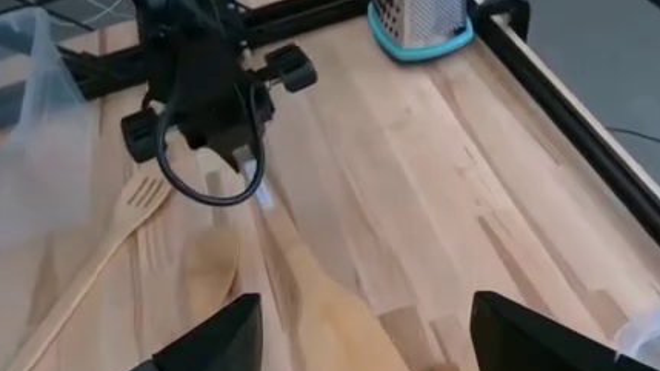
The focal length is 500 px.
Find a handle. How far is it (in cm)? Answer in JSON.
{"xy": [36, 345], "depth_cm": 49.9}
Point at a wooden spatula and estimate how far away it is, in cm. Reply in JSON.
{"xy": [357, 368], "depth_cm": 44.1}
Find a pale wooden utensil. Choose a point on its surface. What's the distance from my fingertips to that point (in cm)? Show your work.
Where the fingertips would meet: at (376, 310), depth ≈ 10.9 cm
Pale wooden utensil: at (211, 260), depth ≈ 53.4 cm
Forward = object depth − fingertip depth = 53.4 − 10.9 = 42.5 cm
Right of the fingertips ≈ -13.5 cm
Down from the fingertips ≈ 1.9 cm
Total distance = √(forward² + right² + down²) = √(42.5² + (-13.5)² + 1.9²) = 44.6 cm
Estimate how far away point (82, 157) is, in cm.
63.3
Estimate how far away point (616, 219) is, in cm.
49.2
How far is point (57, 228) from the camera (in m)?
0.59
